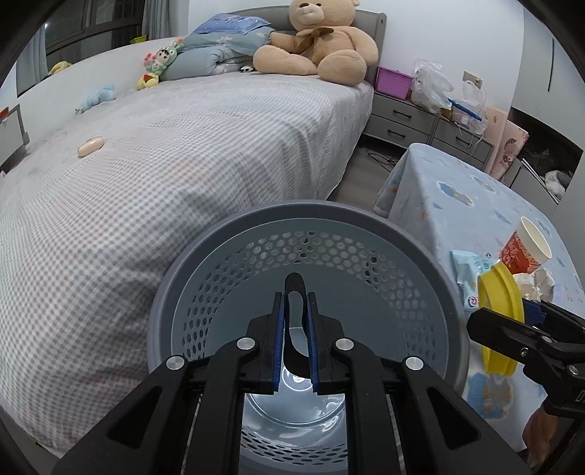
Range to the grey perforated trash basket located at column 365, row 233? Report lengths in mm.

239

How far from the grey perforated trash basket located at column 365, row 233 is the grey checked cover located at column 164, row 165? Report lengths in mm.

223

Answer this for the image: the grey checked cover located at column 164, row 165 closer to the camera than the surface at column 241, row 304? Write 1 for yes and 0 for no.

1

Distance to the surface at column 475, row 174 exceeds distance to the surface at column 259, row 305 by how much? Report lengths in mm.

143

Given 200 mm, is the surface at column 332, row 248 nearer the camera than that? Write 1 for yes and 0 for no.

0

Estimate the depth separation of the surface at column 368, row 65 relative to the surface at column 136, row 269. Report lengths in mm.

771

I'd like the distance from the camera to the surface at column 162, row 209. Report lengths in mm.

164

